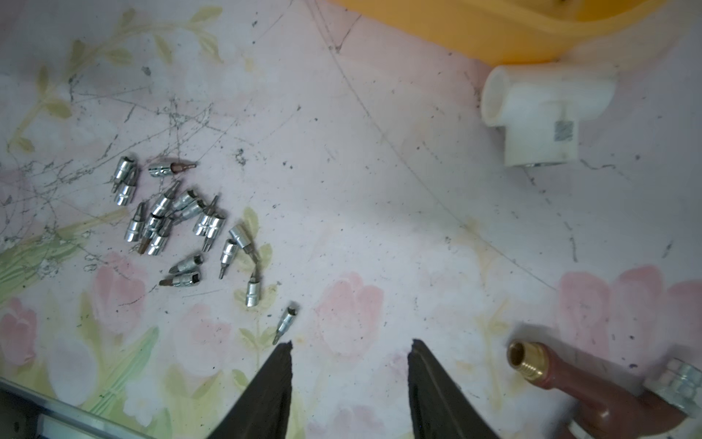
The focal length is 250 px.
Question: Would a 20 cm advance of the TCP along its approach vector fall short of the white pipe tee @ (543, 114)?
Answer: no

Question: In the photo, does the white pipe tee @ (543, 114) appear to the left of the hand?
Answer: no

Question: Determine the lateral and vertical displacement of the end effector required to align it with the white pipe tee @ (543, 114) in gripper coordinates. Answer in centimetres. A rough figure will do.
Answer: right by 11 and up by 7

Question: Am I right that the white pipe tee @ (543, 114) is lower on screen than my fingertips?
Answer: no

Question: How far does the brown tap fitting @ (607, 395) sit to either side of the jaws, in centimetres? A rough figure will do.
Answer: right by 17

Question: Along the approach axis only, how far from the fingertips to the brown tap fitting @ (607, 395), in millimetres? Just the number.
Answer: 35

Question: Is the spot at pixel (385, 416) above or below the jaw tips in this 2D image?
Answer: below

